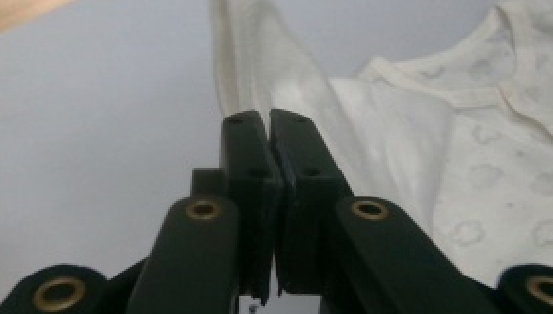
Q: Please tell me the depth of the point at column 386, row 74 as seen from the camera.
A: Around 28.7 cm
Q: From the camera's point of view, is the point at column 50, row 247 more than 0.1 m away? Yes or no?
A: Yes
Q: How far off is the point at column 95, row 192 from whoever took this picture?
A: Around 22.1 cm
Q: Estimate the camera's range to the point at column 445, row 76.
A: Around 29.2 cm
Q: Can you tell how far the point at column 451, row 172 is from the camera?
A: Around 25.4 cm
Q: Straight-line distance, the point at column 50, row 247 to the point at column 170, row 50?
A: Around 14.6 cm
